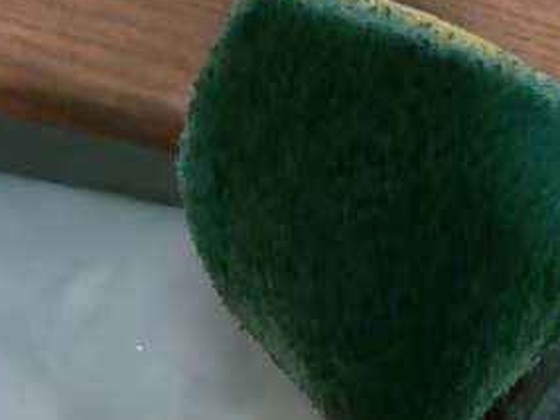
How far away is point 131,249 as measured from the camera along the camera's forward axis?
0.221 meters

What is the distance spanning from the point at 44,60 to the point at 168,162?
0.069m

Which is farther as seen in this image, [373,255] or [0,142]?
[0,142]

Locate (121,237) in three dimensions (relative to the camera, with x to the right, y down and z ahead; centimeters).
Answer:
(-5.1, 0.9, 22.2)

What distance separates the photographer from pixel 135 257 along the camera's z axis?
220 mm

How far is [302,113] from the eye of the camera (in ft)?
0.249

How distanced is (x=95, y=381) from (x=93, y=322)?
0.018 metres

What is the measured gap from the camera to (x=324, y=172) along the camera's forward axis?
0.245ft

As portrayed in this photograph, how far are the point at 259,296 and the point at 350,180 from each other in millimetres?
18

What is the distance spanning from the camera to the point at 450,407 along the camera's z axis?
0.071m

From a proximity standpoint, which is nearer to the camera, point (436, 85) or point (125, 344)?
point (436, 85)

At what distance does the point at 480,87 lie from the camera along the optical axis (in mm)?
72

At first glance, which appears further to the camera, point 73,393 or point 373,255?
point 73,393

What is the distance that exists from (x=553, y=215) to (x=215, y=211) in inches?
1.59

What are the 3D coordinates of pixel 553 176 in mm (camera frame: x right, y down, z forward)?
(32, -4, 71)

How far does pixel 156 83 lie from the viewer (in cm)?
23.6

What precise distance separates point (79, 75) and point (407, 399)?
19.5cm

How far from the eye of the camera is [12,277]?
0.218 metres

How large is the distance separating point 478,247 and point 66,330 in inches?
6.79

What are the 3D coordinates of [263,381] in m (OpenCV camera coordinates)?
(-0.005, 0.056, 0.211)

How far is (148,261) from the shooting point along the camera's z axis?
22.0 cm
